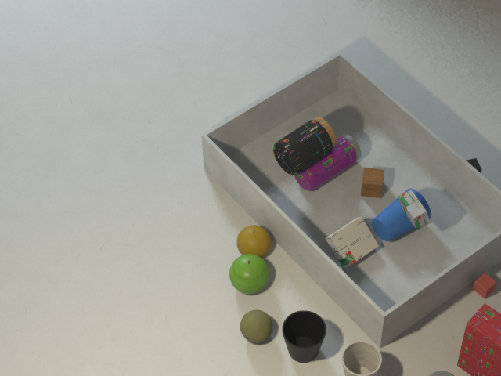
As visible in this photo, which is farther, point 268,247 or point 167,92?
point 167,92

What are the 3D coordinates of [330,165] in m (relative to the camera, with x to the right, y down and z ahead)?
(0.177, -0.049, 2.790)

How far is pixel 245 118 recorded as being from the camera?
2.832m

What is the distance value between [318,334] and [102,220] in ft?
1.849

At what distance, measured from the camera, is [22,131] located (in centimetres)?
294.6

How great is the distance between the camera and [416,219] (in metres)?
2.625

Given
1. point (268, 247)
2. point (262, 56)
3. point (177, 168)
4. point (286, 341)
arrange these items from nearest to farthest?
point (286, 341), point (268, 247), point (177, 168), point (262, 56)

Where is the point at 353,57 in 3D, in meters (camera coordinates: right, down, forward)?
(0.250, -0.317, 3.073)

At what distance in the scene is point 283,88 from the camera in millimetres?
2854

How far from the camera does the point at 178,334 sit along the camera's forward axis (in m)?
2.603

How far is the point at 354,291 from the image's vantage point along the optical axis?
253.4 centimetres

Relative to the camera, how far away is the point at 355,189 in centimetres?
282.3

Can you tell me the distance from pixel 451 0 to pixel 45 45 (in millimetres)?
1022

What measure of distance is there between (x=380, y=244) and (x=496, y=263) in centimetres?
24.9

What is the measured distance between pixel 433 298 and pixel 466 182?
301 millimetres

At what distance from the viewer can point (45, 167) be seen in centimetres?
287.9

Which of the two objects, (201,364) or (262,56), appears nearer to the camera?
(201,364)

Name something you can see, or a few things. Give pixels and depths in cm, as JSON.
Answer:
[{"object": "cube", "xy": [484, 285], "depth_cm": 262.6}]
